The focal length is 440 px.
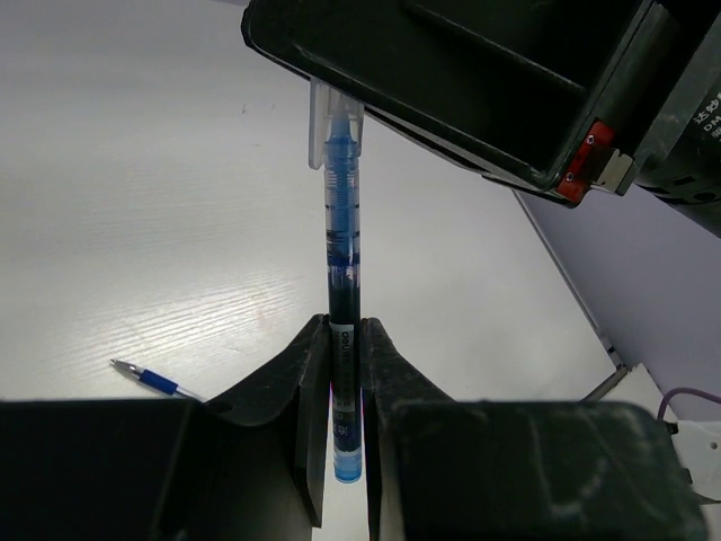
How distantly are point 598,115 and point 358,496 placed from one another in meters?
0.378

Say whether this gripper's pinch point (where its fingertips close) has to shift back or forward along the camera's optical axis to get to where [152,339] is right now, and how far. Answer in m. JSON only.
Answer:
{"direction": "forward", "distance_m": 0.217}

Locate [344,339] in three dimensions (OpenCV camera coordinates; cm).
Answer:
(-0.6, 1.9, 13.1)

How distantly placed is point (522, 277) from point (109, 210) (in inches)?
21.96

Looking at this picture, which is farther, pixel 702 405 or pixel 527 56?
pixel 702 405

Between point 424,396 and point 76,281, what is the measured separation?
36.9 centimetres

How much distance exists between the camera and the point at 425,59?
104 mm

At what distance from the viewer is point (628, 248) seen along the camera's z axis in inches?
28.22

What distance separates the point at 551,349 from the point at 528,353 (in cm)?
5.4

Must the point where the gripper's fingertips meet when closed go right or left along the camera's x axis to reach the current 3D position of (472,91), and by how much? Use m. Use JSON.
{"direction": "right", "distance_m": 0.032}

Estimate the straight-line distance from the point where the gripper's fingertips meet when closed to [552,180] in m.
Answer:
0.078

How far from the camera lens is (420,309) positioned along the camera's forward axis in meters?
0.541

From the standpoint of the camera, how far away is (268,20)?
0.097 metres

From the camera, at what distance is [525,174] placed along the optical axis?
0.109 metres

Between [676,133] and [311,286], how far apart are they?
39.2 centimetres

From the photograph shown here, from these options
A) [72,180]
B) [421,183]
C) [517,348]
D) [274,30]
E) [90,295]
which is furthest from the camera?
[421,183]

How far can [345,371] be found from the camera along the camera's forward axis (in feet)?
0.437

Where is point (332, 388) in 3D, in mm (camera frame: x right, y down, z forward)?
(-9, 34, 135)

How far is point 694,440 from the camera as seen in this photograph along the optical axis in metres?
0.417

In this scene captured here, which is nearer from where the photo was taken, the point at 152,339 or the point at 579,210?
the point at 152,339

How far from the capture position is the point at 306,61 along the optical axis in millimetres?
101

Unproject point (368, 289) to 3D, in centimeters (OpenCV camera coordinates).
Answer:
(0.6, 1.4, 51.1)

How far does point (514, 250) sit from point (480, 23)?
0.638m

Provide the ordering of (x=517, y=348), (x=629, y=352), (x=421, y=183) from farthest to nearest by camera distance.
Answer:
(x=629, y=352), (x=421, y=183), (x=517, y=348)

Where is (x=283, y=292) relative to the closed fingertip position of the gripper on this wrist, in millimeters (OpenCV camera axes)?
(-76, 0, 302)

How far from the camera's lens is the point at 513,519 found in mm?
29

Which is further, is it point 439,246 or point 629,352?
point 629,352
